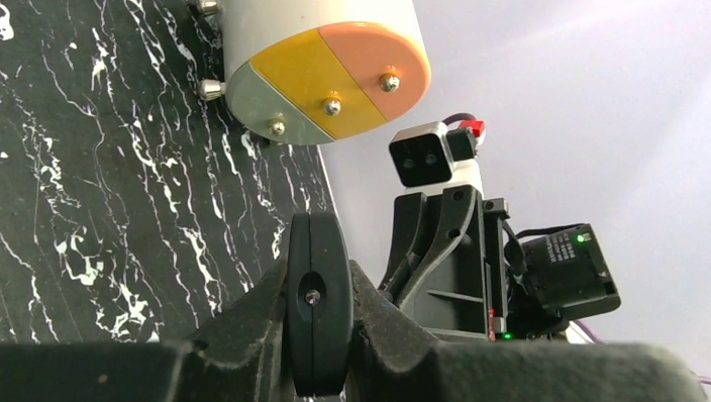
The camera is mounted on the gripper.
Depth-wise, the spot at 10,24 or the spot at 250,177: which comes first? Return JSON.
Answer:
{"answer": "spot at 10,24"}
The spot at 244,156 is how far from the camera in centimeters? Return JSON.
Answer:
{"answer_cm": 57.2}
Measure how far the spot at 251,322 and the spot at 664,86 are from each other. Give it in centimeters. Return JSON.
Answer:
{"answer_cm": 79.7}
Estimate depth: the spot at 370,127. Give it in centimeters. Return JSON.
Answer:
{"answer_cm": 61.3}
